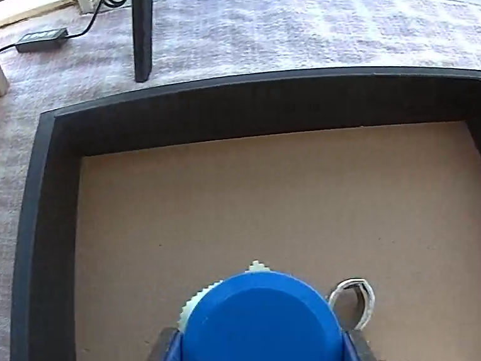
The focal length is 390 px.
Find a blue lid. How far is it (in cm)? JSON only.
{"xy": [261, 341], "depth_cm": 11.0}
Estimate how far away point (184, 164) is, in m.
0.253
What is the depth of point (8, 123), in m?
0.281
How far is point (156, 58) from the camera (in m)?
0.298
